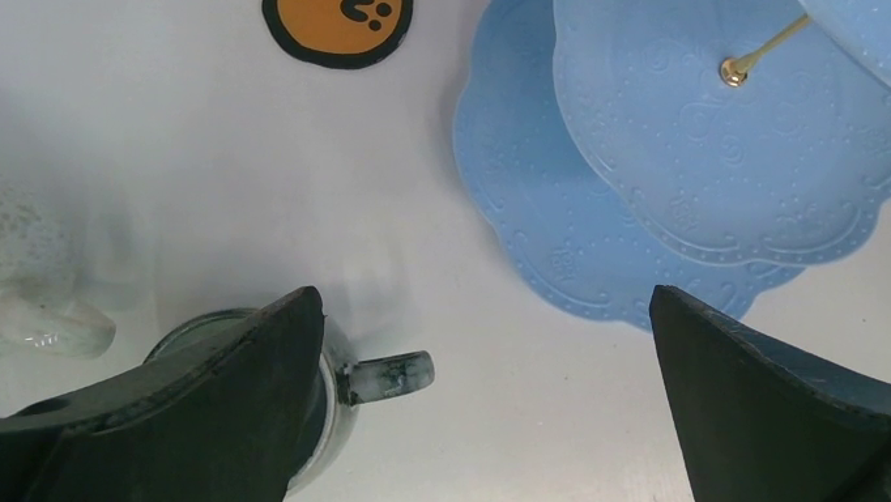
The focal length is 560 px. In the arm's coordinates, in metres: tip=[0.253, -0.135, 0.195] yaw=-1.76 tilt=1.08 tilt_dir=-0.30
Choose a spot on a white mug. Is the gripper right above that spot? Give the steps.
White mug: at (11, 310)
Going straight down, the gripper lands at: (423, 322)
Error right in the image ≈ -0.173 m
Error up in the image ≈ 0.003 m
Image right, in the arm's axes = (cos(yaw), sin(yaw)) = (cos(-1.76), sin(-1.76)) = (-0.188, -0.982)
Image up, in the arm's axes = (-sin(yaw), cos(yaw)) = (0.982, -0.188)
Move = error right × image right + error up × image up = -0.173 × (-0.188, -0.982) + 0.003 × (0.982, -0.188) = (0.035, 0.169) m
Target = tip + move = (0.253, -0.135) + (0.035, 0.169) = (0.288, 0.034) m
Distance to move = √(0.035² + 0.169²) = 0.173 m
Lined up (within 0.02 m)? 0.173 ≥ 0.02, so no
